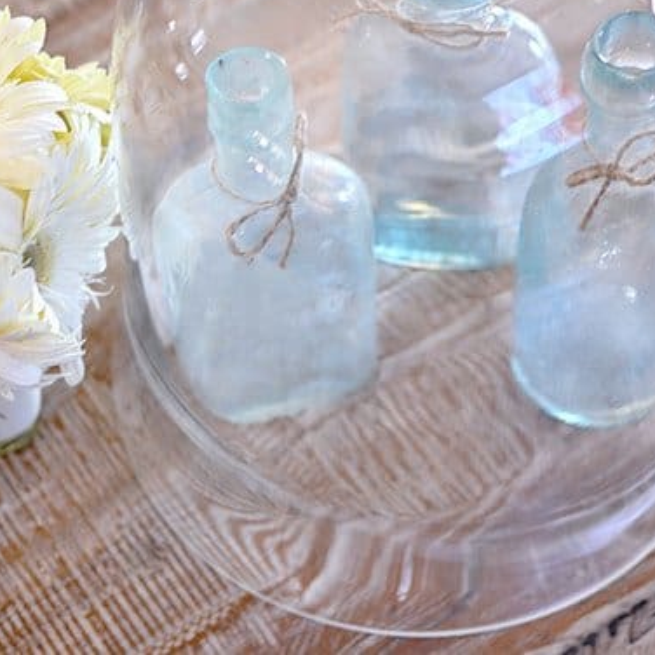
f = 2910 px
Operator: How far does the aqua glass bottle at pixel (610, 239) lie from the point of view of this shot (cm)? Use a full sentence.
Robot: The aqua glass bottle at pixel (610, 239) sits 96.2 cm from the camera.
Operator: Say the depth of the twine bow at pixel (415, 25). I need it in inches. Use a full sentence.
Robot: The z-distance from the camera to the twine bow at pixel (415, 25) is 39.0 in.
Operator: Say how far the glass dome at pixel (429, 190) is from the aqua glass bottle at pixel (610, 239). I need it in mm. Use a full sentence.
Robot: distance from the glass dome at pixel (429, 190) to the aqua glass bottle at pixel (610, 239) is roughly 85 mm
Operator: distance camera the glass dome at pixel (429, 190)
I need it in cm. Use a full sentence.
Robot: From where the picture was taken, the glass dome at pixel (429, 190) is about 102.4 cm away.
